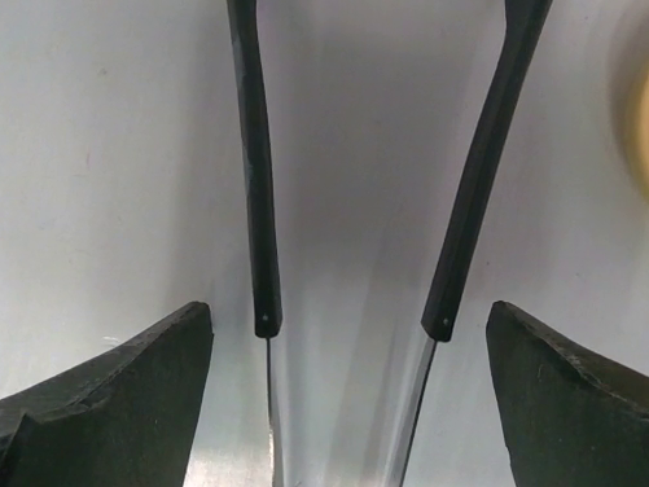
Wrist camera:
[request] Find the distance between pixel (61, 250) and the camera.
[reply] roughly 155 mm
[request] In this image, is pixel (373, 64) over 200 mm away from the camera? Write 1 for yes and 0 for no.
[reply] 0
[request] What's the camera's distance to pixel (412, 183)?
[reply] roughly 156 mm
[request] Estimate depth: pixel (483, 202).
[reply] roughly 150 mm
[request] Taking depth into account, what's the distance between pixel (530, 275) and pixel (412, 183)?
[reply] roughly 43 mm
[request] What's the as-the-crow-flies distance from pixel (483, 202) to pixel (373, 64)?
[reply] roughly 49 mm
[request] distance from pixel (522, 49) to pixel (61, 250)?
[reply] roughly 136 mm
